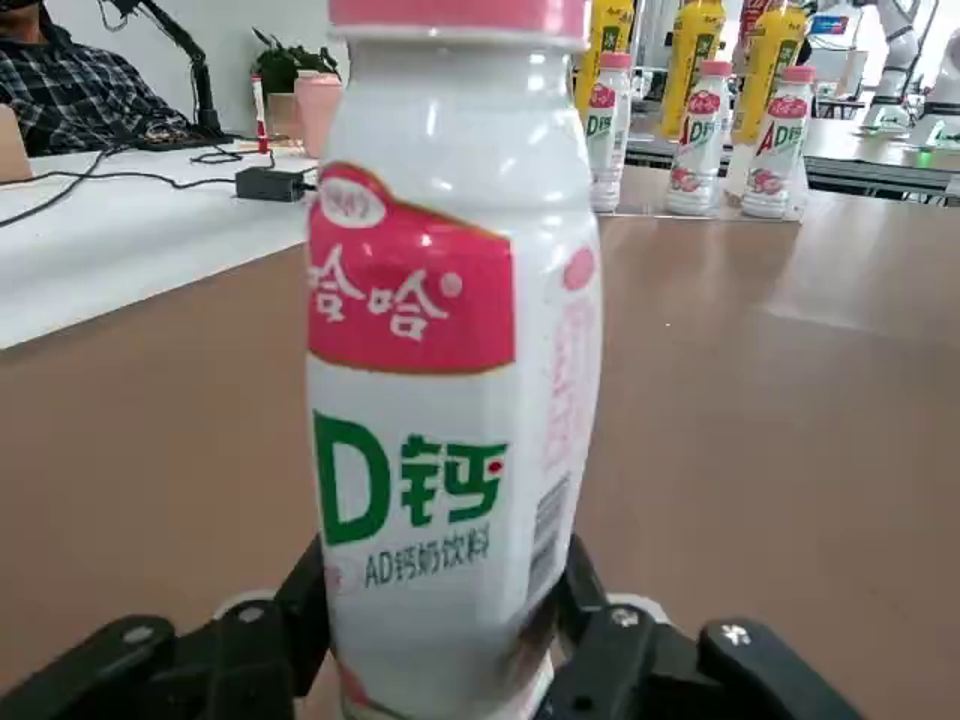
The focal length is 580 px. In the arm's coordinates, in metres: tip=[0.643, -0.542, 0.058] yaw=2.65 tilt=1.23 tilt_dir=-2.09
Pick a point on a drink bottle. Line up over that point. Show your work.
Drink bottle: pixel (452, 377)
Where the gripper would land: (447, 692)
Offset right in the image ≈ 0.001 m
Offset up in the image ≈ -0.042 m, ignoring height (the point only appears above the landing spot because of the viewpoint)
Image right, in the arm's axes = (cos(yaw), sin(yaw)) = (cos(2.65), sin(2.65)) = (-0.882, 0.472)
Image up, in the arm's axes = (-sin(yaw), cos(yaw)) = (-0.472, -0.882)
Move = offset right * image right + offset up * image up = 0.001 * (-0.882, 0.472) + (-0.042) * (-0.472, -0.882) = (0.019, 0.038) m
New position = tip + move = (0.643, -0.542) + (0.019, 0.038) = (0.662, -0.504) m
Length of the move = sqrt(0.019^2 + 0.038^2) = 0.042 m
Lined up to begin with (within 0.02 m)? 0.042 >= 0.02, so no
